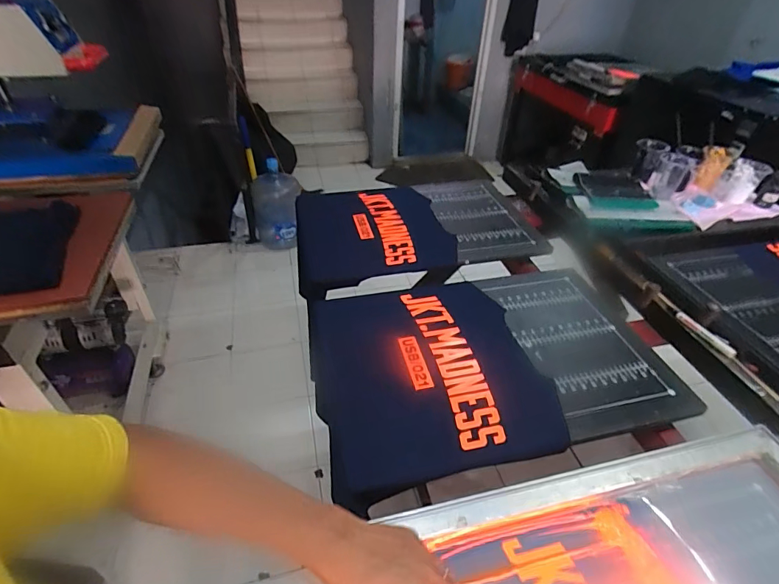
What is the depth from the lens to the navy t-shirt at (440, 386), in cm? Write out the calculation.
Edges: (320, 417), (550, 379)
Actual size across the view ≈ 41.7 cm
Size in the image = √((550 − 320)² + (417 − 379)²) = 233 px
Focal length ≈ 420 px
Distance = focal length × actual size ÷ size in the image = 420 × 41.7 ÷ 233 = 75.2 cm
